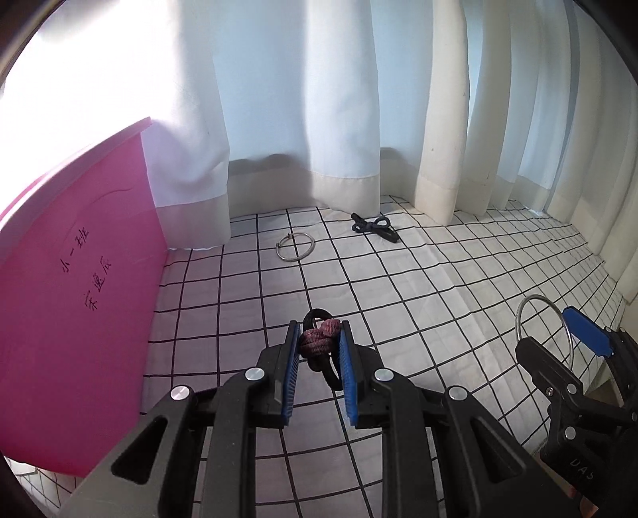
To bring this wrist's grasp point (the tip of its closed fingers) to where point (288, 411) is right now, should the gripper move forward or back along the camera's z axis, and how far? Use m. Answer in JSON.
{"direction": "back", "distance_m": 0.063}

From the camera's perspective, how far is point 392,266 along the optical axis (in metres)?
0.28

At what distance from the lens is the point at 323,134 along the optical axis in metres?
0.27

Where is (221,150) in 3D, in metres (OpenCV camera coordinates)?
(-0.116, -0.137, 0.249)

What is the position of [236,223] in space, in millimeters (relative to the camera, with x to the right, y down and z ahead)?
(-126, -64, 349)

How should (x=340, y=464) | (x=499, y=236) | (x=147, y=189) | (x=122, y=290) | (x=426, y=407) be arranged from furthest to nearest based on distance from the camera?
1. (x=499, y=236)
2. (x=147, y=189)
3. (x=122, y=290)
4. (x=340, y=464)
5. (x=426, y=407)

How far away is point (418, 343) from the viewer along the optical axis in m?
0.21

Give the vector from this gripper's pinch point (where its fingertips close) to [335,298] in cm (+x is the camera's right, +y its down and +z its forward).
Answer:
(1.6, -0.2, 11.7)

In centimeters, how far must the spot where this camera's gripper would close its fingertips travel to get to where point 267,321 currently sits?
10.9

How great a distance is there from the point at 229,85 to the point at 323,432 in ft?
1.30

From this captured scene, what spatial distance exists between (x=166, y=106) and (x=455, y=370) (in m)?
0.40

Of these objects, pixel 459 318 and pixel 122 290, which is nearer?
pixel 122 290

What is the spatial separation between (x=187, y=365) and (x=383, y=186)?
1.296 feet

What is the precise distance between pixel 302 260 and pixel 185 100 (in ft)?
0.76

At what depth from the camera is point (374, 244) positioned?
310mm

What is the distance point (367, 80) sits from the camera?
0.707ft

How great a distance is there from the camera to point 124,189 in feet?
0.54

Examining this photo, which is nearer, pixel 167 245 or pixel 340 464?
pixel 340 464

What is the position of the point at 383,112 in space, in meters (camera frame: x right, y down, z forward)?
(0.099, -0.238, 0.314)

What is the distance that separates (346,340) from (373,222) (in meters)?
0.25

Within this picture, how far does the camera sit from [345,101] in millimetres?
233

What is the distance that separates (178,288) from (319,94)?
0.28 m

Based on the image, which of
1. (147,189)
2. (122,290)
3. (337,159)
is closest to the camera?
(122,290)

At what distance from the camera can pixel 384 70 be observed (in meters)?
0.27

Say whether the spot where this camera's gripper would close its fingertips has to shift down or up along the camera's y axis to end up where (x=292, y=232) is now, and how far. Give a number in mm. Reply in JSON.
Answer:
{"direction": "up", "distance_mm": 81}

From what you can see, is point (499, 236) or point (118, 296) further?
point (499, 236)

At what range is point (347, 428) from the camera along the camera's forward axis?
15.5 cm
